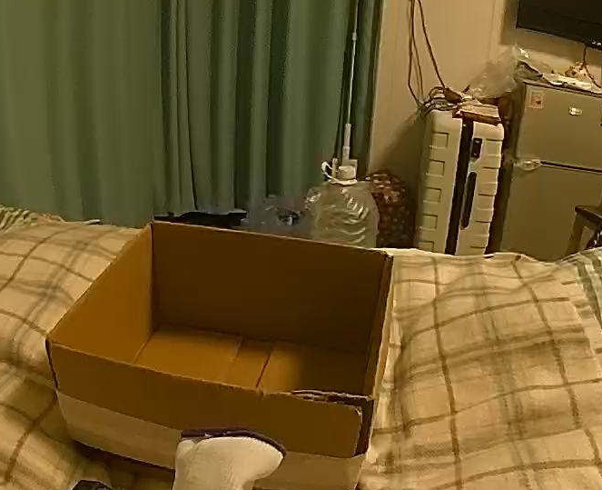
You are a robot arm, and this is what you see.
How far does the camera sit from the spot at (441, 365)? about 46.0 centimeters
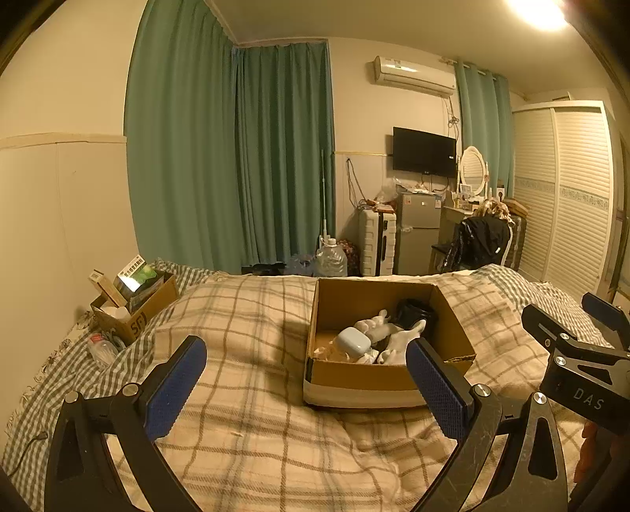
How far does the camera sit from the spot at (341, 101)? about 192.5 centimeters
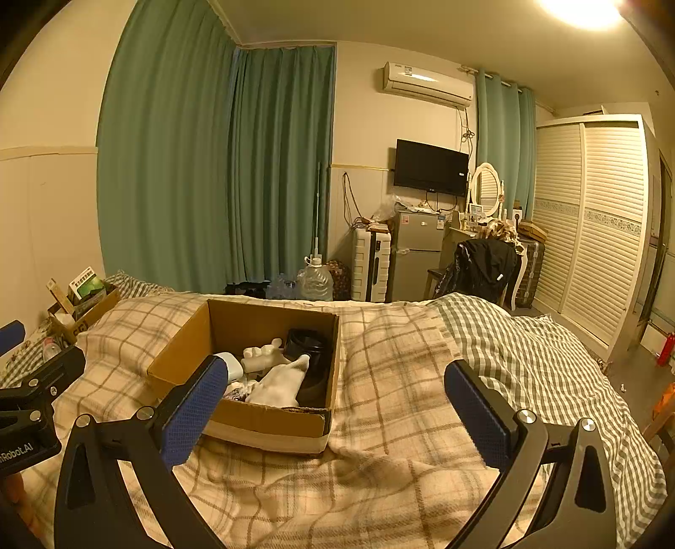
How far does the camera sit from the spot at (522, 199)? about 219.1 centimeters
